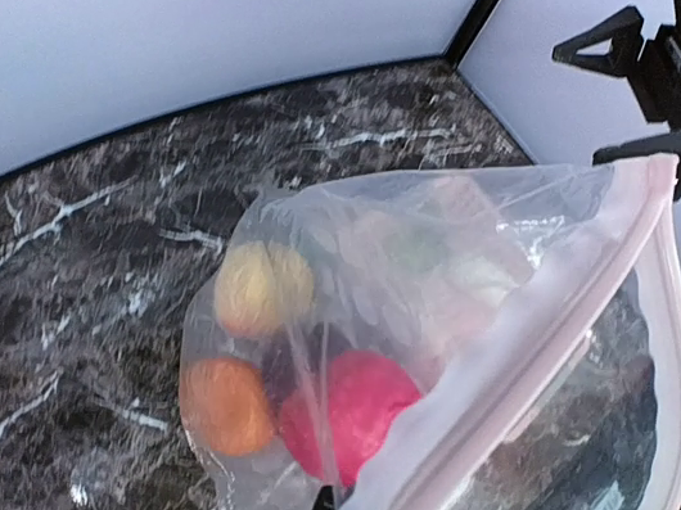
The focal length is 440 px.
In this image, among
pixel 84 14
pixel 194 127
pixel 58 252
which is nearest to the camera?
pixel 84 14

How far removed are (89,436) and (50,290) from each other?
0.568 ft

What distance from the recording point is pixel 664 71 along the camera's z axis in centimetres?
24.6

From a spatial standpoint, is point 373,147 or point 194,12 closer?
point 194,12

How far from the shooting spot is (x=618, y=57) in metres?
0.276

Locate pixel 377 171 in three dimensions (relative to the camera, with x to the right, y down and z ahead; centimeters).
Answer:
(5.4, -12.3, 64.3)

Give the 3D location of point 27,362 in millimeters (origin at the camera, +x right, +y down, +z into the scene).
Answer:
(-345, 117, 391)

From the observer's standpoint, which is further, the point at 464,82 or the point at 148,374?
the point at 464,82

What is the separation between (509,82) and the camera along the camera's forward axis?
0.818 m

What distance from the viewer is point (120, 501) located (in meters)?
0.359

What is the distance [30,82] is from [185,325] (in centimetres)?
35.7

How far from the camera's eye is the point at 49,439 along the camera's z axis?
36.4cm

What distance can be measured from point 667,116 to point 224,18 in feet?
1.722

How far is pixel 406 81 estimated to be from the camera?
76.8 centimetres

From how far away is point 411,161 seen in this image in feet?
2.208

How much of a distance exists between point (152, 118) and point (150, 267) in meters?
0.252

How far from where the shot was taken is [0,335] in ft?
1.285

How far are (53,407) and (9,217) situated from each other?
0.253 metres

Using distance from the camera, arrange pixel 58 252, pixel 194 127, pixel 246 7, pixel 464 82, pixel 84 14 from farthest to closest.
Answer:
pixel 464 82 → pixel 194 127 → pixel 246 7 → pixel 58 252 → pixel 84 14

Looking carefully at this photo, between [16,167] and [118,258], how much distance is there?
238 millimetres

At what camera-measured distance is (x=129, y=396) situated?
0.413 metres

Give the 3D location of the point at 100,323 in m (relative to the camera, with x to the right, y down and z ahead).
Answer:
(-0.266, 0.074, 0.437)

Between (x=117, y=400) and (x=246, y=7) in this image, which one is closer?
(x=117, y=400)
